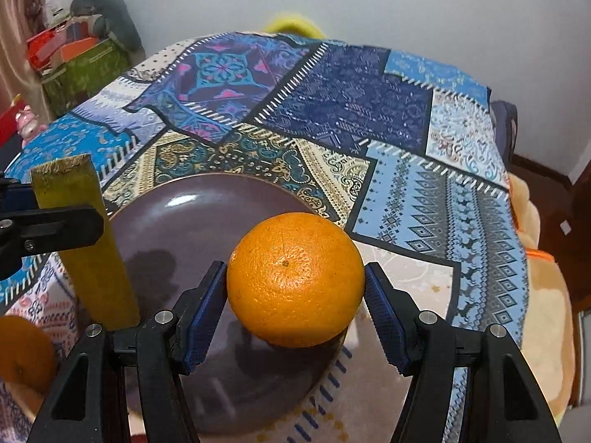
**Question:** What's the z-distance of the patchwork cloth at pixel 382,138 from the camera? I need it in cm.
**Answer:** about 27.9 centimetres

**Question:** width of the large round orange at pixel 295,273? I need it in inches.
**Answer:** about 2.3 inches

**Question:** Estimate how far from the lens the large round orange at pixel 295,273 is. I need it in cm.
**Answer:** about 9.6 centimetres

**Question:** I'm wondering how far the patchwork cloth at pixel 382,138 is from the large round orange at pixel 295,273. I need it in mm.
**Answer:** about 234 millimetres

